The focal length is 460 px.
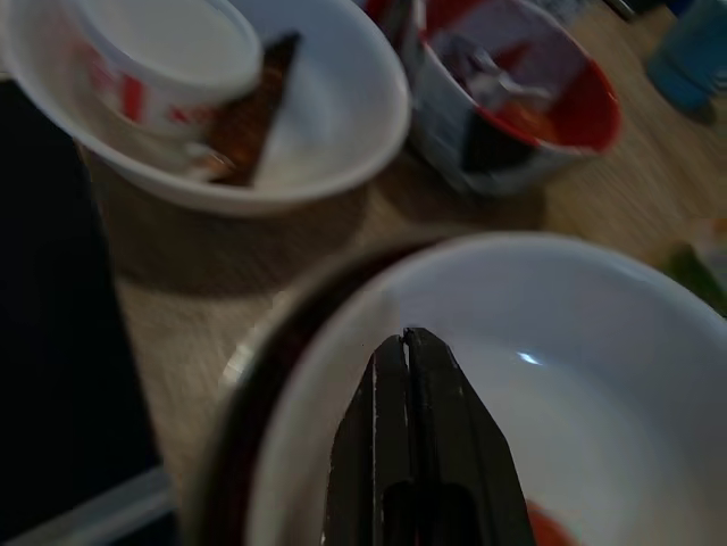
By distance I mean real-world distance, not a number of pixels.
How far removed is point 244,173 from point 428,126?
8.8 cm

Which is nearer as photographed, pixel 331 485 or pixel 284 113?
pixel 331 485

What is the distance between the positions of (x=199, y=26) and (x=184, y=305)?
103mm

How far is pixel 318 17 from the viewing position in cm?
20.9

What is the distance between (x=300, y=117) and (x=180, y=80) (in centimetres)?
6.8

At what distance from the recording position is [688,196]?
335 mm

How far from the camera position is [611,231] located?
0.281 meters

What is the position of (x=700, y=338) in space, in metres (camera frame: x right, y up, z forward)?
(0.110, -0.023, 0.149)

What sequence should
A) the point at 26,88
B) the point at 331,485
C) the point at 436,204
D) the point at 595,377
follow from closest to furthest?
the point at 331,485, the point at 26,88, the point at 595,377, the point at 436,204

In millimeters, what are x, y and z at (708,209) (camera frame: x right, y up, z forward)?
(253, 43, 335)

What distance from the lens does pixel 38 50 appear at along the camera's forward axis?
146 millimetres

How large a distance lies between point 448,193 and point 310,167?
0.076m

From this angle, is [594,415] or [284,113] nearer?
[594,415]

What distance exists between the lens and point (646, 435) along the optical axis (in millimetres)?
161

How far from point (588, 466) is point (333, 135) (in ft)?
0.549

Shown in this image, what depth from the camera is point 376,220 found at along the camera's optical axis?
0.707ft

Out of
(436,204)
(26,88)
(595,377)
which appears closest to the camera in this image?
(26,88)

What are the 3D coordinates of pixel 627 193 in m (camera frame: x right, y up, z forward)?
(0.178, 0.050, 0.307)

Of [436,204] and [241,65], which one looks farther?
[436,204]

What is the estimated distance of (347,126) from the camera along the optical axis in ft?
0.686

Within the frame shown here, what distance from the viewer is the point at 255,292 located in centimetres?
17.9

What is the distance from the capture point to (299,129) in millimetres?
214

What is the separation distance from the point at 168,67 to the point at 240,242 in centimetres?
6.7
